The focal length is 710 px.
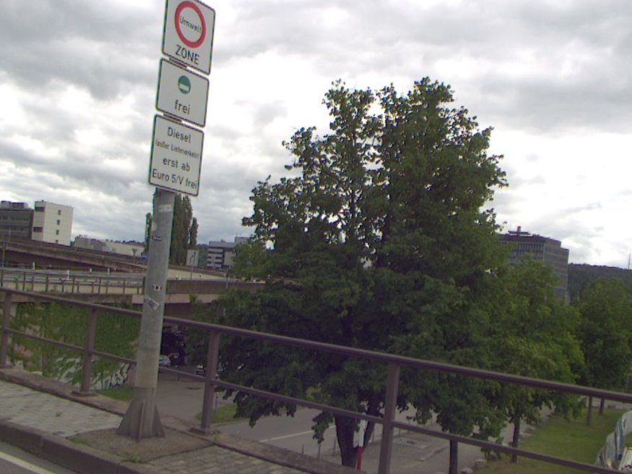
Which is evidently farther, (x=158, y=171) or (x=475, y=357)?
(x=475, y=357)

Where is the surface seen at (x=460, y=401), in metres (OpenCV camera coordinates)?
(3.88, 4.24, 18.75)

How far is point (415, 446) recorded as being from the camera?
128ft

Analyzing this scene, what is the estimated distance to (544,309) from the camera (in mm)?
34060

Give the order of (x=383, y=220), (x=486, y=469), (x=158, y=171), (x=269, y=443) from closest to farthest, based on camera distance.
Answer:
(x=158, y=171)
(x=383, y=220)
(x=486, y=469)
(x=269, y=443)

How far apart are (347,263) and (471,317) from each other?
4070 mm

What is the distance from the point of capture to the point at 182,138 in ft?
21.3

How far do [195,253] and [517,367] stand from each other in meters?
53.2

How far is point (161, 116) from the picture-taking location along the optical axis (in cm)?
628

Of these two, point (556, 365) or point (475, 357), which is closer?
point (475, 357)

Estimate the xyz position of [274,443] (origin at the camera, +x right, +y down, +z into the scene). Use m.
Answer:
(-2.15, 10.16, 35.73)

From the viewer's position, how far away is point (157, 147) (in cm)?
623

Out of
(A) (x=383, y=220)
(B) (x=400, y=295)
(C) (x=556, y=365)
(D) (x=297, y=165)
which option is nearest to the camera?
(B) (x=400, y=295)

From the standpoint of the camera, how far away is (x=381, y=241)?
2237cm

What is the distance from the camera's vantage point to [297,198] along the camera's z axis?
768 inches

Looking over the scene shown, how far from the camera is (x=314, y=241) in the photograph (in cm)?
2086

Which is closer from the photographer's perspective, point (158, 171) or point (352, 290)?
point (158, 171)

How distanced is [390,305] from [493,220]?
6.30 meters

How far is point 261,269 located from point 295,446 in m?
19.2

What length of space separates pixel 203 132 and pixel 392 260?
13.6 metres

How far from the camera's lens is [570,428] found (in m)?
51.4

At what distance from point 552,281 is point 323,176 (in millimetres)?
16624

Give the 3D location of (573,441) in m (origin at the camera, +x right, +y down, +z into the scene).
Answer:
(16.60, 12.59, 44.80)
